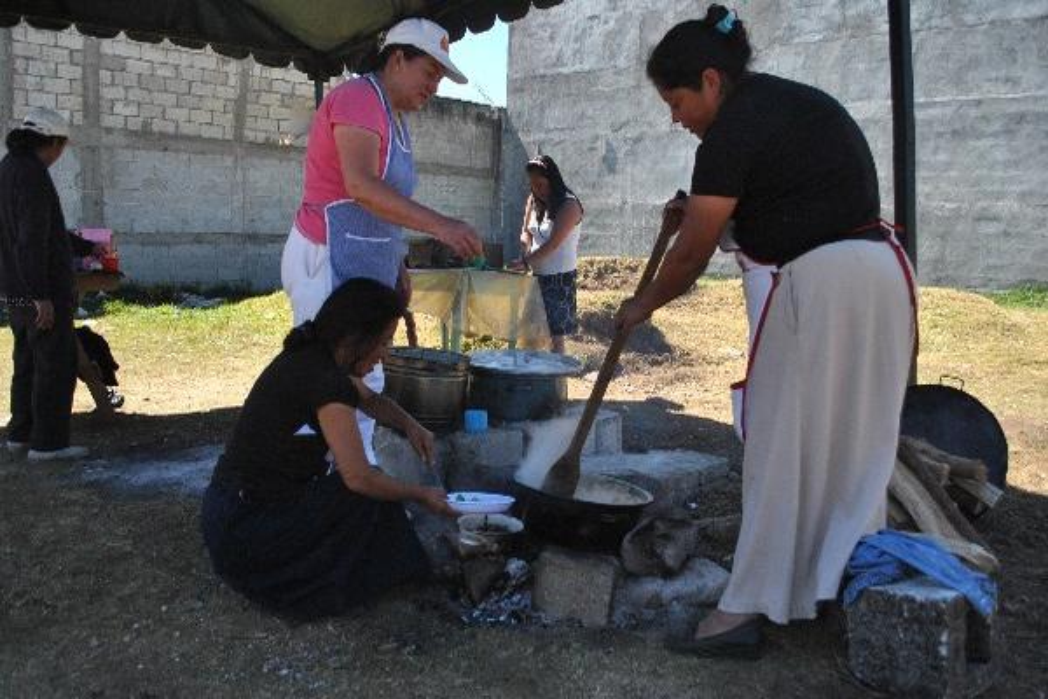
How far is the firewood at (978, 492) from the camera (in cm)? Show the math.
Endpoints: (953, 479), (995, 506)
True size ≈ 23.0 cm
Apparent size = √((995 - 953)² + (506 - 479)²) = 50 px
Focal length ≈ 880 px
Depth = focal length · true size / apparent size = 880 · 23.0 / 50 = 404.8 cm
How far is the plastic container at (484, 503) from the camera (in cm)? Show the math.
Endpoints: (447, 501), (514, 501)
True size ≈ 26.7 cm
Apparent size = 514 - 447 = 67 px
Depth = focal length · true size / apparent size = 880 · 26.7 / 67 = 350.7 cm
